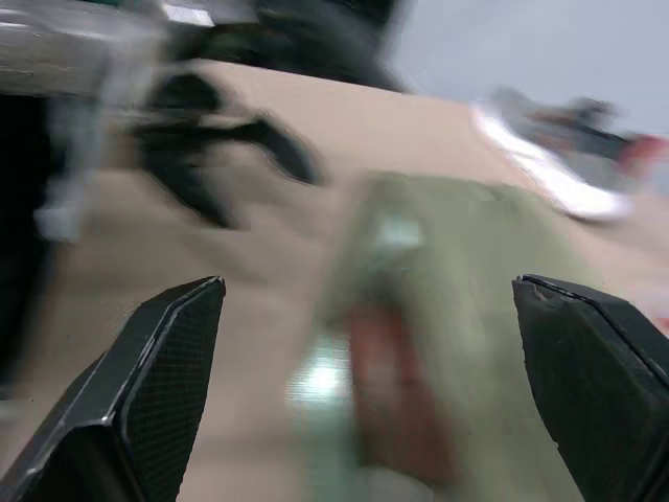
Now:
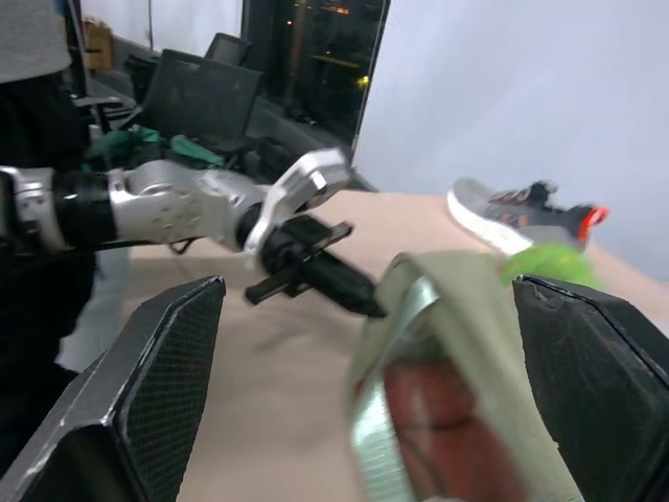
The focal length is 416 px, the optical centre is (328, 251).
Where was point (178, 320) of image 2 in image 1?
on the gripper
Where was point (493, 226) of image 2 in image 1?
[527, 146]
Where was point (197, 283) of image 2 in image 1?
on the gripper
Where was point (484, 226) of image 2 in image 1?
[516, 145]
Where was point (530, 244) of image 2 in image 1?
[568, 174]
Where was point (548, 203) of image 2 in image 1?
[597, 126]
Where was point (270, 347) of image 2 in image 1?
[242, 256]
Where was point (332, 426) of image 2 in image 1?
[295, 350]
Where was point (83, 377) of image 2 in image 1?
on the gripper
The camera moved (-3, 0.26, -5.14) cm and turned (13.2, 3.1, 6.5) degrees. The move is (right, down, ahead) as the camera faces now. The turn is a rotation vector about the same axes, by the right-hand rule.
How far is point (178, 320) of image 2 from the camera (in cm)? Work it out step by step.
In image 1: it moves with the camera, so can't triangulate
Depth ≈ 7.5 cm
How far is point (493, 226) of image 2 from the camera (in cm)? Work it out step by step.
In image 1: (527, 146)
Lens distortion: small
With the camera's turn undone = (527, 146) rotated by (-13.2, -3.1, -6.5) degrees = (487, 226)
Shift in x = 487 - 493 = -6 px, too small to triangulate
Depth ≈ 65.4 cm
